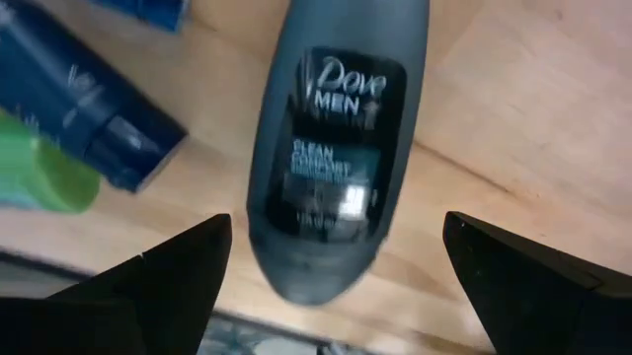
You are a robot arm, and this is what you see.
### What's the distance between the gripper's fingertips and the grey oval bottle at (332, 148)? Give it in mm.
That's about 38 millimetres.

